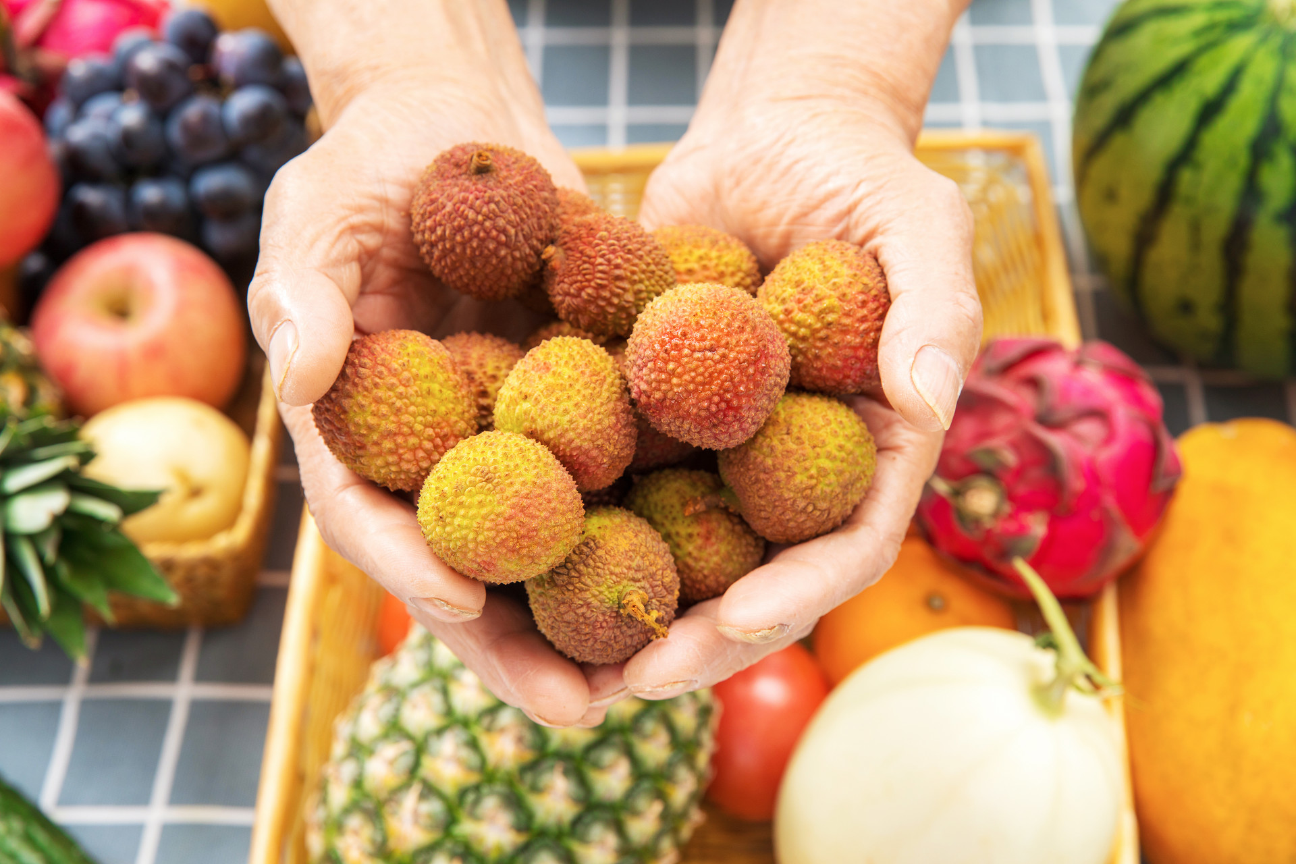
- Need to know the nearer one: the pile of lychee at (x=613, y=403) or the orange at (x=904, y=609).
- the pile of lychee
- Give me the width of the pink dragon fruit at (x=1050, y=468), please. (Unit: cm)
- ~8.4 centimetres
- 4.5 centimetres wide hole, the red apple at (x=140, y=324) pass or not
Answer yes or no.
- no
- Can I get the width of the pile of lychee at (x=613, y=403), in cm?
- ~11.0 centimetres
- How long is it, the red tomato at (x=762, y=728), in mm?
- ~60 millimetres
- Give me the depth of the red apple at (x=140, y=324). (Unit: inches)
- ~19.4 inches
